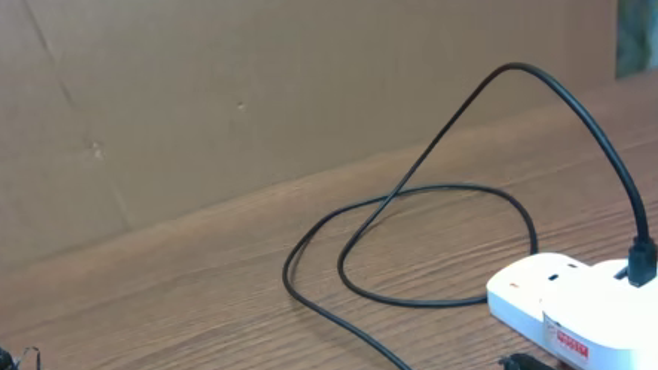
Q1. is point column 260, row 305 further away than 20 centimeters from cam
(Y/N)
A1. Y.

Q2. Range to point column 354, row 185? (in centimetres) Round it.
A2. 58

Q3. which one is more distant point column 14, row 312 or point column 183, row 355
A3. point column 14, row 312

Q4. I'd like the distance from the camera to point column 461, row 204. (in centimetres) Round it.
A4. 49

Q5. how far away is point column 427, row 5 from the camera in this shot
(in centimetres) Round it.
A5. 59

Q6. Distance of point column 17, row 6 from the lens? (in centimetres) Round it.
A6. 50

